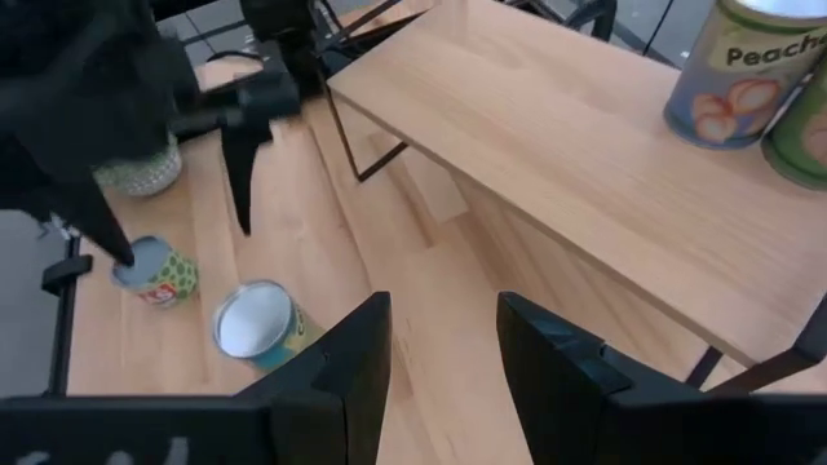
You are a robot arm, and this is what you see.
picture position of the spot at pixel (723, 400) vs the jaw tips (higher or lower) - Lower
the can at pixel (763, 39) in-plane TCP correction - Right: 18.5 centimetres; up: 7.6 centimetres
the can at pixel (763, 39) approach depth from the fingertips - 16.0 centimetres
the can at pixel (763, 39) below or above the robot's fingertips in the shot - Above
